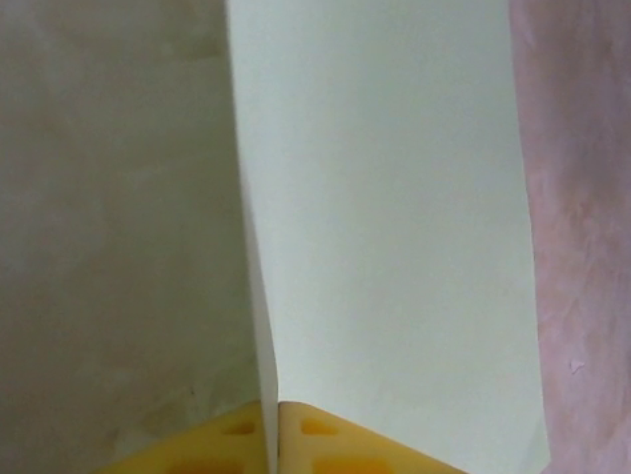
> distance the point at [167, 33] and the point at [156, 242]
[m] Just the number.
0.041
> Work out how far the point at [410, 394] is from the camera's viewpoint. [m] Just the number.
0.162
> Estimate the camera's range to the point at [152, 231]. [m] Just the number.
0.100
